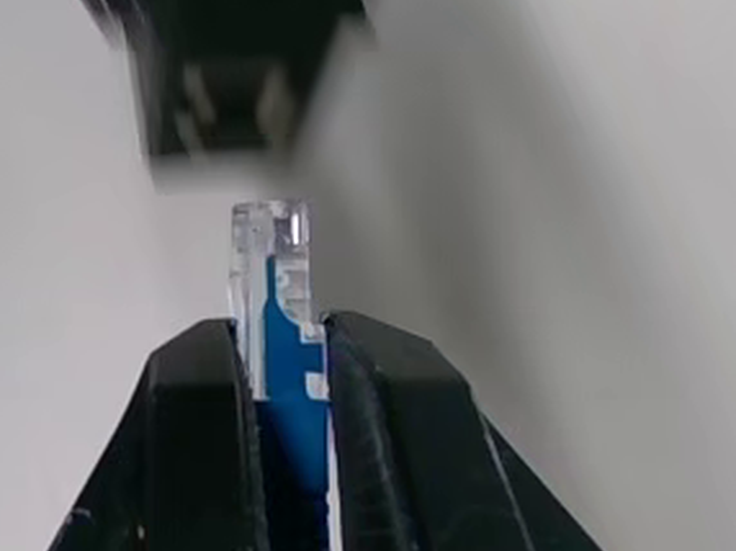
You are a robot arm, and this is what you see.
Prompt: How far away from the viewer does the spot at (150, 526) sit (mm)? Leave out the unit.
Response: 65

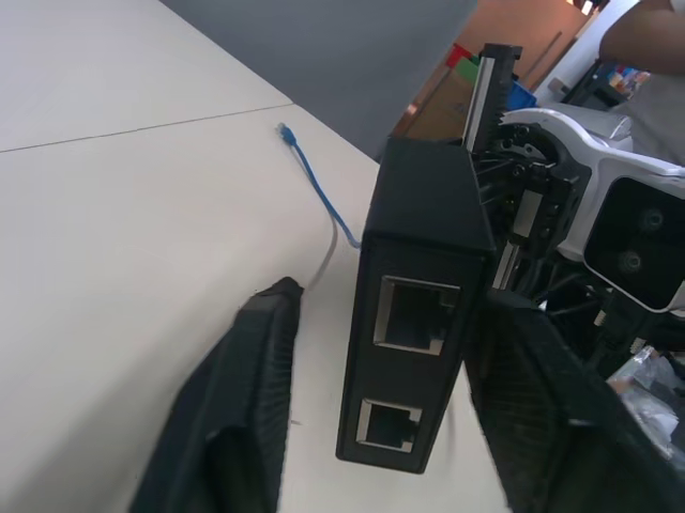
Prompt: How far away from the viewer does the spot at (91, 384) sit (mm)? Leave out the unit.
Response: 173

